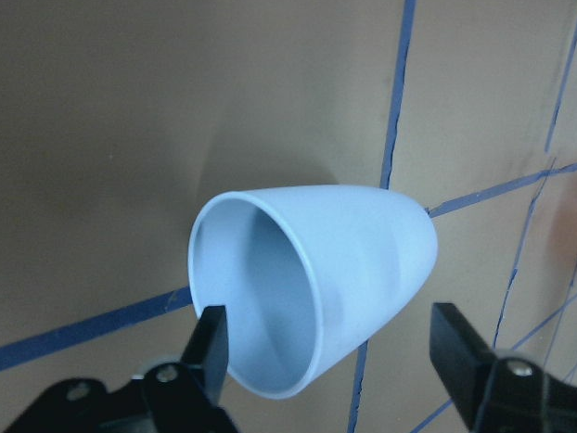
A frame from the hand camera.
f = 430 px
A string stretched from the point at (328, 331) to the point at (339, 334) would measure 0.8 cm.
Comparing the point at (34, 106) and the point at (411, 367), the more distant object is the point at (411, 367).
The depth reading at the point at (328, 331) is 14.0 cm.
